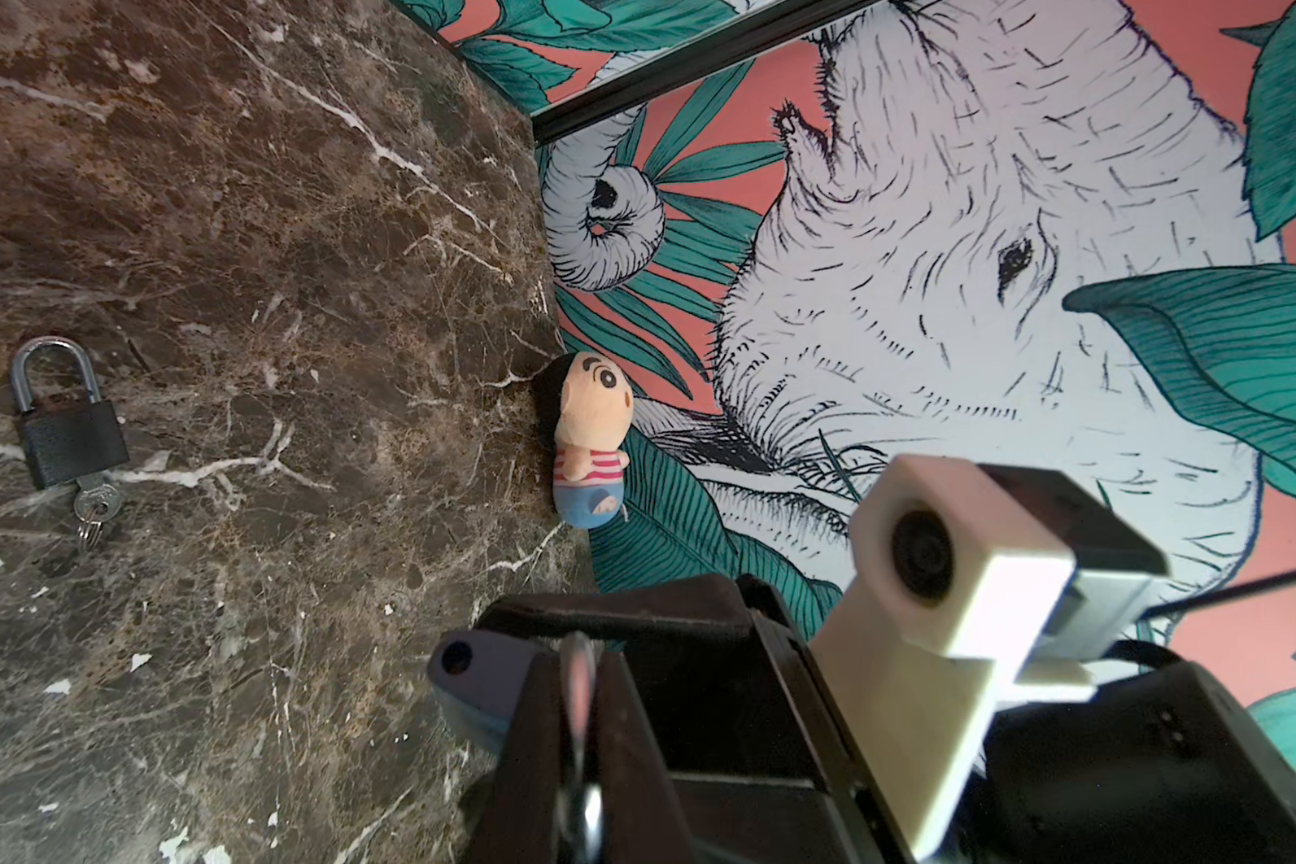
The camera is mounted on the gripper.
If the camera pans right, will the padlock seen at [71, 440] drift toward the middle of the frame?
no
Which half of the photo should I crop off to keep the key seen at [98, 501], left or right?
right
